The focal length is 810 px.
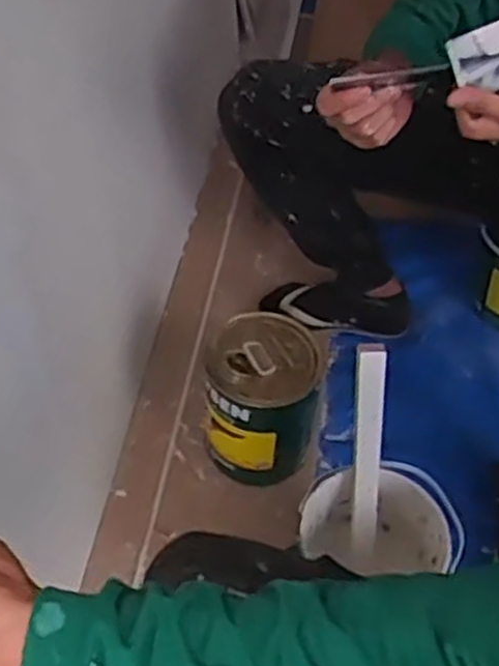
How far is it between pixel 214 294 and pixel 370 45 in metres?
0.565

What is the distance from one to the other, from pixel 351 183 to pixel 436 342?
1.202ft

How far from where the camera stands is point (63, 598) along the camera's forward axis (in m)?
0.465

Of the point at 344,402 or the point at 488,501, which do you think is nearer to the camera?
the point at 488,501

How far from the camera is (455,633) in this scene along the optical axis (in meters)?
0.403

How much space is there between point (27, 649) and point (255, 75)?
0.876 meters

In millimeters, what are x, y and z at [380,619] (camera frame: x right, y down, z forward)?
(65, 143, 423)

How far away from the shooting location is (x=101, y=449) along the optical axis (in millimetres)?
1039

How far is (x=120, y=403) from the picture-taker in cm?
109.3

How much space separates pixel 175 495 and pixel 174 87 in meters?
0.832

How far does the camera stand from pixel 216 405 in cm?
112.3

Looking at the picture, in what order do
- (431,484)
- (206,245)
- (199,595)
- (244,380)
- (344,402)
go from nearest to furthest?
(199,595) → (431,484) → (244,380) → (344,402) → (206,245)

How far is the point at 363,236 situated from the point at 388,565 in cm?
54.1

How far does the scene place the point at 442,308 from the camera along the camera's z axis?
146.5cm

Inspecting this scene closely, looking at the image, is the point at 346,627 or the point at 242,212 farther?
the point at 242,212

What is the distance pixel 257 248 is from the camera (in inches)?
60.91

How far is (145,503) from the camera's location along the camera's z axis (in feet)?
4.034

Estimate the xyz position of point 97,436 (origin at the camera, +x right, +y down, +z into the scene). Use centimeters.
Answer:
(-19.2, 12.9, 103.2)

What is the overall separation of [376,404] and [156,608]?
1.779ft

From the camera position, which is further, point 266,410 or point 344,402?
point 344,402

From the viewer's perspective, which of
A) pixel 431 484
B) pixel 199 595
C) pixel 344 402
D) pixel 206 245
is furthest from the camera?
pixel 206 245

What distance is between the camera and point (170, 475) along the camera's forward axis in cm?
125.3

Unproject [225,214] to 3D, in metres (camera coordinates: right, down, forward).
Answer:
(-0.048, -0.235, 1.586)
